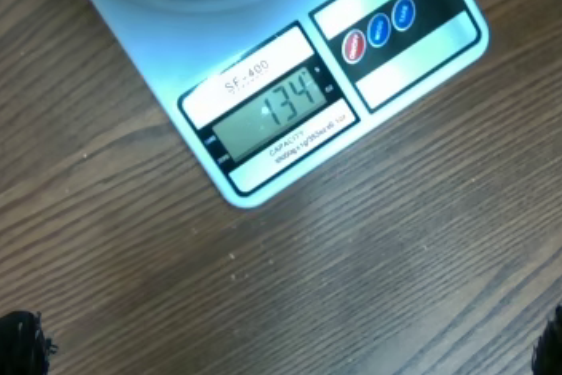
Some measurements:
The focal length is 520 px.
Tell me the width of the display located at (281, 107) in the real world. A rough figure will do. Reply in plain English.
Side to side, the width of the display located at (281, 107) is about 2 centimetres.

Need to know how long the display located at (281, 107) is before moving on. A rough figure will do. Reply in plain English.
Measured along its longest side, the display located at (281, 107) is about 5 centimetres.

Compute the depth of the display located at (281, 107) in camera coordinates. A rough figure will do. Reply in plain English.
Seen from the camera, the display located at (281, 107) lies at a depth of 25 centimetres.

how far the white scale located at (281, 67) from the display located at (281, 107)
A rough figure will do. Reply in plain English.
From the white scale located at (281, 67) to the display located at (281, 107) it is 2 centimetres.

